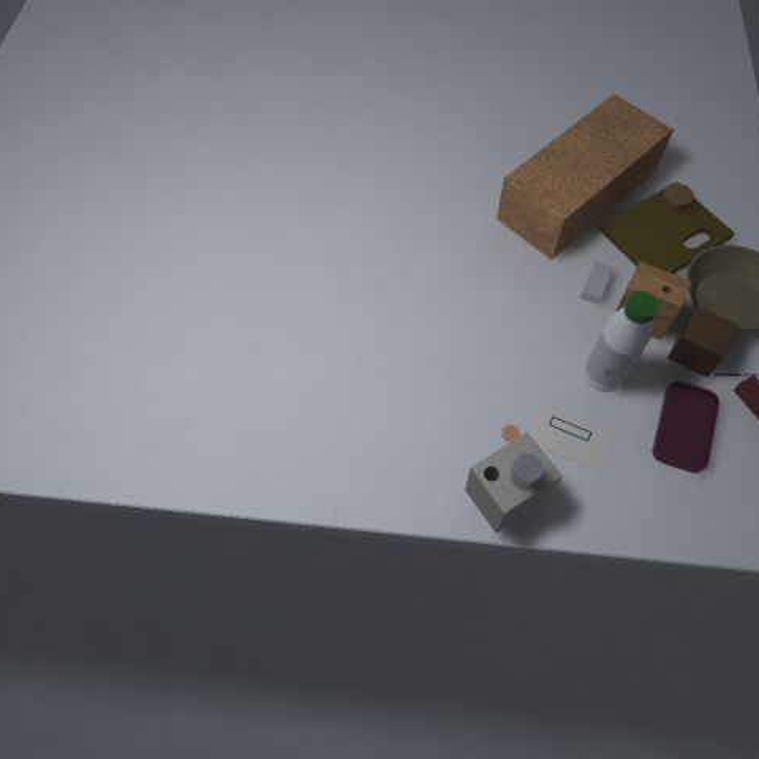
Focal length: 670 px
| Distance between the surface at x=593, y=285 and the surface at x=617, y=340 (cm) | 16.1 |
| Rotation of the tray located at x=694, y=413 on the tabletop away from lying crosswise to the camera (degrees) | 68 |
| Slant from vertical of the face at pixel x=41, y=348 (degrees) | 90 |
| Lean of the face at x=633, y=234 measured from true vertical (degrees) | 90 |
